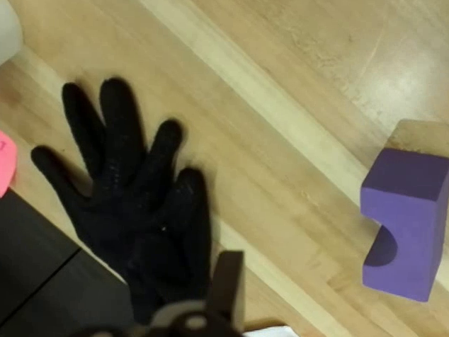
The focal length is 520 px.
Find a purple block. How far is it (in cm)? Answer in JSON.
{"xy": [407, 181], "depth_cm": 25.8}
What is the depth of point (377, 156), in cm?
27.8
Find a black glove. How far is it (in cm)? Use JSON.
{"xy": [142, 216], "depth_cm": 38.7}
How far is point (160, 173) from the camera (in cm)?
36.3
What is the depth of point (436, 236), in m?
0.271
